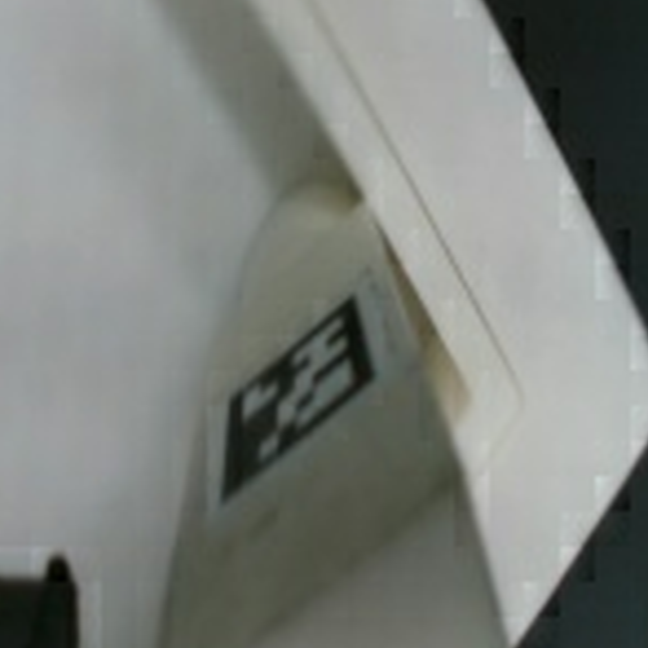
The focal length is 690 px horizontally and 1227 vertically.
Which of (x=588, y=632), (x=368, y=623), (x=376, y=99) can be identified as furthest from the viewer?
(x=588, y=632)

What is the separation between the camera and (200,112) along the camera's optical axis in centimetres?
14.3

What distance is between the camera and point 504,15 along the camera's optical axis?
0.145 meters

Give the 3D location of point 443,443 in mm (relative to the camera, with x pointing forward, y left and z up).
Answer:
(67, -11, -6)

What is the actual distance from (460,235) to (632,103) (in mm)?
54

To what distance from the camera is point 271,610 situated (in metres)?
0.066

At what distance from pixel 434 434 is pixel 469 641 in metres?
0.012

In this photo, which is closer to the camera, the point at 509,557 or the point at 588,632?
the point at 509,557

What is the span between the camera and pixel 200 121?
5.66 inches

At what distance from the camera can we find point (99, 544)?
0.519 feet

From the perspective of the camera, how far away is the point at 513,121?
0.391ft

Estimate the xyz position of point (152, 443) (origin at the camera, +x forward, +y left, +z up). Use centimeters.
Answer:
(15.5, 3.8, -1.5)

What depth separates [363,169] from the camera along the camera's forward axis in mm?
120

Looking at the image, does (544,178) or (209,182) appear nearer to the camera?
(544,178)

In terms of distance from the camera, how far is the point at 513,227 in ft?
0.402

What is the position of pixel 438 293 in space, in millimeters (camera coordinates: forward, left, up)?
(123, -20, 3)

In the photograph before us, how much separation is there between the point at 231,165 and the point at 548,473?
0.072 meters

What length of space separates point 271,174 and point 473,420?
5.1cm

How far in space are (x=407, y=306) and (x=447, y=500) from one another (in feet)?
0.215

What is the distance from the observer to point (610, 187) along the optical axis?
153mm

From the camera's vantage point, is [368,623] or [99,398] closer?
[368,623]

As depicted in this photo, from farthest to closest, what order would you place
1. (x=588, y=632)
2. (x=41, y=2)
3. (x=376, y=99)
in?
(x=588, y=632), (x=41, y=2), (x=376, y=99)
